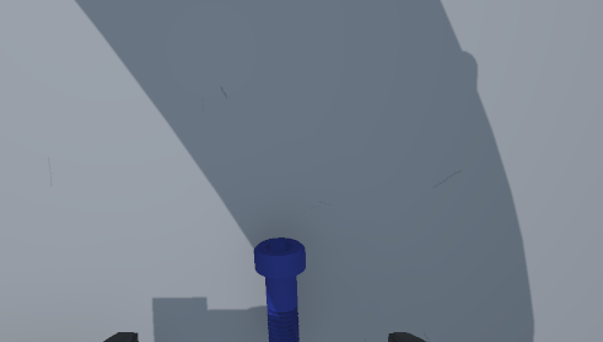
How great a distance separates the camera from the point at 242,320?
18.2cm

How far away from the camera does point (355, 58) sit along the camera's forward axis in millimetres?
165

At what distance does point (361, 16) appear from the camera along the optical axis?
0.162 meters

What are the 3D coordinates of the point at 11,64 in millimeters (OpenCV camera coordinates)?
(-95, -35, 144)

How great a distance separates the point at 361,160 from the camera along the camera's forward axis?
17.5 cm

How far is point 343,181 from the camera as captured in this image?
17.6 cm

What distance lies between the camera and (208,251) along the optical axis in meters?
0.173

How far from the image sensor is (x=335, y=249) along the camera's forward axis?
0.597 feet

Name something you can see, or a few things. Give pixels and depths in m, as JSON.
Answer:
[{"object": "bolt", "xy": [281, 293], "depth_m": 0.166}]

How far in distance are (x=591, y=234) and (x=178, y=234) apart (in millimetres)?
163

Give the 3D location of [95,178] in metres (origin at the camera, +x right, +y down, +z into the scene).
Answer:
(-0.073, 0.003, 0.158)

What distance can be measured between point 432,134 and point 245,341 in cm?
10.8

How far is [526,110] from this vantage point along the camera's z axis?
0.182 m
